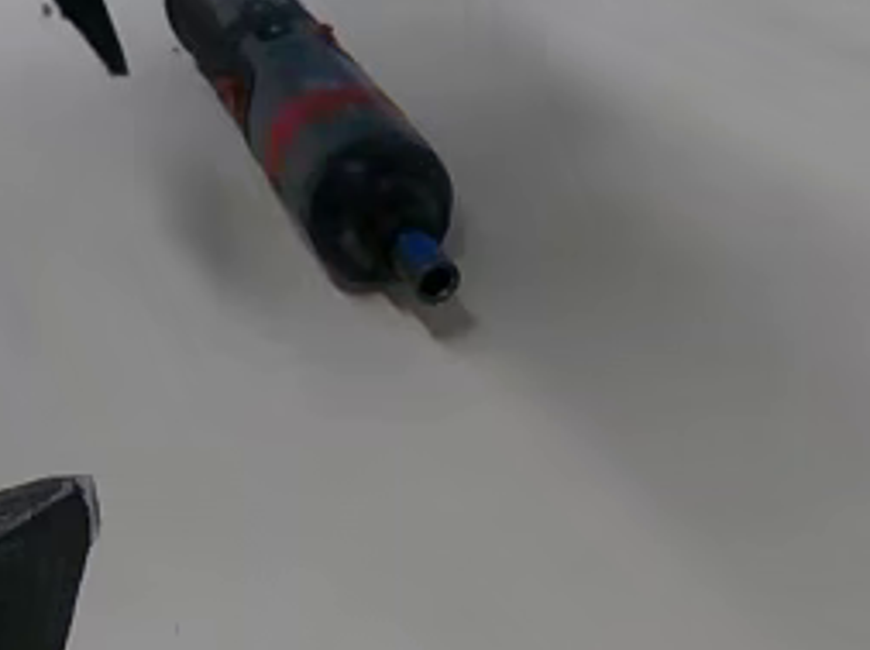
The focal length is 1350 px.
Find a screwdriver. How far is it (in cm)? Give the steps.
Location: (318, 139)
Edges: (258, 164), (380, 86)
Apparent size = sqrt((380 - 258)^2 + (164 - 86)^2) = 145 px
Real size ≈ 3.4 cm
Depth = focal length * real size / apparent size = 1350 * 3.4 / 145 = 31.7 cm
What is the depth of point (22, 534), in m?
0.087
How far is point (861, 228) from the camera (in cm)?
28.3
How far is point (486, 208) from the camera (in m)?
0.313
